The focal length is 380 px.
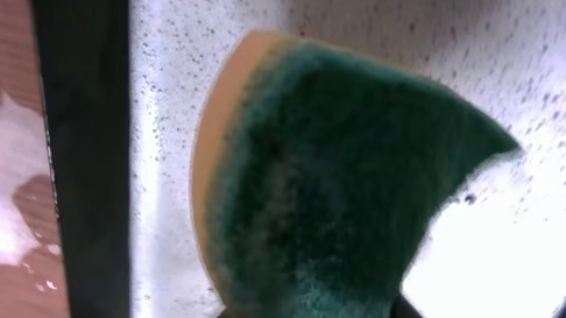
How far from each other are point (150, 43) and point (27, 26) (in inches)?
2.01

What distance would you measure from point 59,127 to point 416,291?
137mm

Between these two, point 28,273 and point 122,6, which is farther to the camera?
point 28,273

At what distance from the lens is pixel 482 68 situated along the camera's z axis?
4.36 inches

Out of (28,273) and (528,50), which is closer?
(528,50)

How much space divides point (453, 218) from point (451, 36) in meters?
0.064

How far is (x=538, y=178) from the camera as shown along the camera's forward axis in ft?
0.396

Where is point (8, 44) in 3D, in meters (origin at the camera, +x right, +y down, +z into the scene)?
(-0.099, -0.041, 0.148)

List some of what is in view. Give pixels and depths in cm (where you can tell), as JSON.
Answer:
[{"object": "silver-grey rectangular tray", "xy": [528, 251], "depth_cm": 13.2}, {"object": "sponge", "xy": [331, 193]}]

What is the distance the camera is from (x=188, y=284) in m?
0.168

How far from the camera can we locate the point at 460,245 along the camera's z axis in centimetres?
13.6

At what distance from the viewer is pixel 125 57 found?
0.127m

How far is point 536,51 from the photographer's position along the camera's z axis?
106 mm

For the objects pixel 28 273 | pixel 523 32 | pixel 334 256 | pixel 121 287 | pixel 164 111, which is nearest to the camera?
pixel 334 256

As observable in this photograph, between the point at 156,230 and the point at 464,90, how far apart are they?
0.127m

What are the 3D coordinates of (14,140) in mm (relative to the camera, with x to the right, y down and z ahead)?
(-109, -7, 166)

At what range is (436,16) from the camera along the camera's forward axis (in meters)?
0.108

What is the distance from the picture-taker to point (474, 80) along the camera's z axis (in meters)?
0.113
